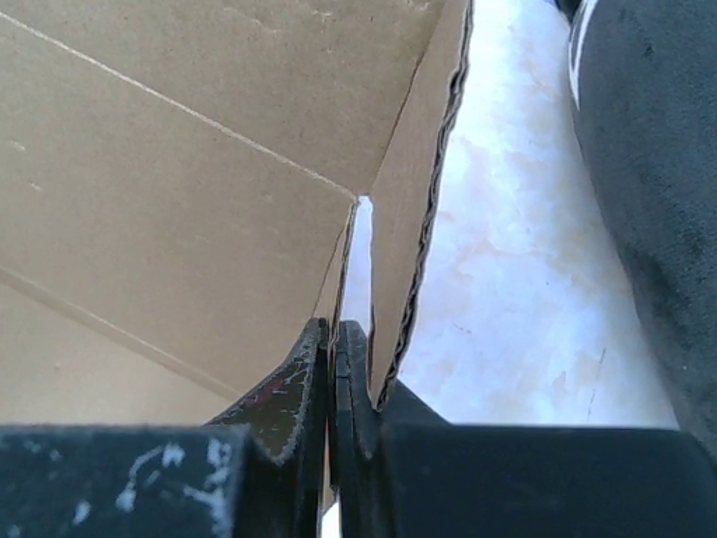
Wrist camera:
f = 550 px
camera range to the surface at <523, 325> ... 36.7 centimetres
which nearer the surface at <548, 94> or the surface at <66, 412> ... the surface at <66, 412>
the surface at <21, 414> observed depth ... 31.6 centimetres
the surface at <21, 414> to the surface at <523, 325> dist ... 31.6 centimetres
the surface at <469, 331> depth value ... 36.2 centimetres
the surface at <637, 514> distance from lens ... 3.1 centimetres
